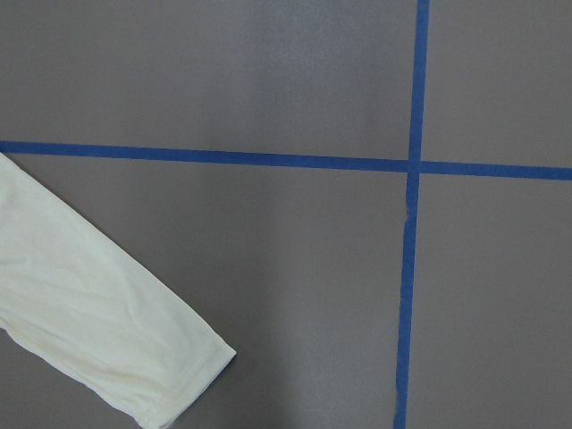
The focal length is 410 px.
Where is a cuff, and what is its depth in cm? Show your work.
Pixel: (198, 379)
Endpoints: (179, 379), (197, 398)
Size in pixels = √((197 − 179)² + (398 − 379)²) = 26 px
True size ≈ 2.1 cm
Depth = focal length × true size / size in pixels = 410 × 2.1 / 26 = 33.1 cm
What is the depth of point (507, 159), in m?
0.335
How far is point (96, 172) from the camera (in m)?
0.347
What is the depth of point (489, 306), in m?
0.337
